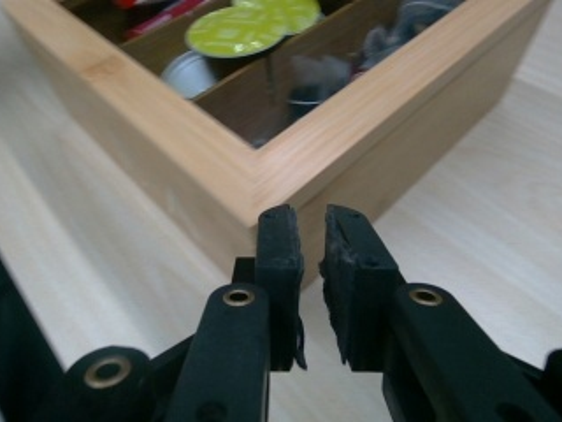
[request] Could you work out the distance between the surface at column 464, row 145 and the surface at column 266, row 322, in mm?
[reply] 235 mm or so.
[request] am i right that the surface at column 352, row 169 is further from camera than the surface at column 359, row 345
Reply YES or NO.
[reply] YES.
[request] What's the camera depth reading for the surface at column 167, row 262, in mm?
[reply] Roughly 214 mm.
